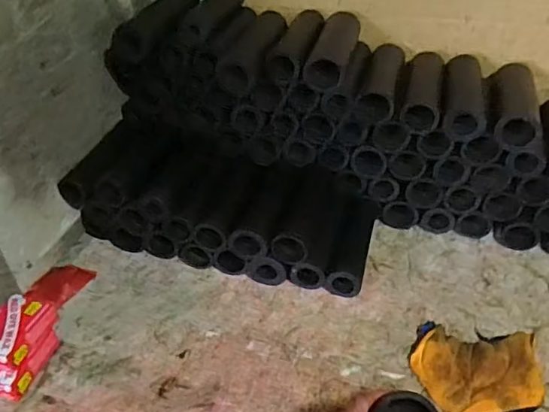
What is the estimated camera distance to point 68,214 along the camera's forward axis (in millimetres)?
835

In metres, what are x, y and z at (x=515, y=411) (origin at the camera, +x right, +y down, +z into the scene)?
(0.272, 0.232, 0.605)

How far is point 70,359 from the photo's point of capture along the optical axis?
68.2cm

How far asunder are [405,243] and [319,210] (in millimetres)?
154

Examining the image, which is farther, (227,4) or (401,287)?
(227,4)

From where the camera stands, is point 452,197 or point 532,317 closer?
point 532,317

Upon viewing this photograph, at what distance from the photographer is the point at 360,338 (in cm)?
70.1

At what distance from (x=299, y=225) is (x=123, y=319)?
27.9 centimetres

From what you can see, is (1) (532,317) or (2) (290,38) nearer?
(1) (532,317)

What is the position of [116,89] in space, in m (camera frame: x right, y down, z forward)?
(-0.266, -0.197, 0.905)

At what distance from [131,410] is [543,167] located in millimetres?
620

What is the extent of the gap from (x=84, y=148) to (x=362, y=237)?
0.46m

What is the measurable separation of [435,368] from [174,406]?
12.37 inches

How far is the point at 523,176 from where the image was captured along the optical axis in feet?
2.48

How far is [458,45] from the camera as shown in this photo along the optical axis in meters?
0.86

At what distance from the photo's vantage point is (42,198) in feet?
2.54

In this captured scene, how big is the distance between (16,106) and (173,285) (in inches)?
12.69

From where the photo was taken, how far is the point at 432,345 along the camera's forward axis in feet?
2.20

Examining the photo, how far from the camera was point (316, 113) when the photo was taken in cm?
81.0

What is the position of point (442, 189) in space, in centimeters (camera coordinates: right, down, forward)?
(25.5, -2.4, 81.1)

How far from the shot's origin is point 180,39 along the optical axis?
0.79 meters
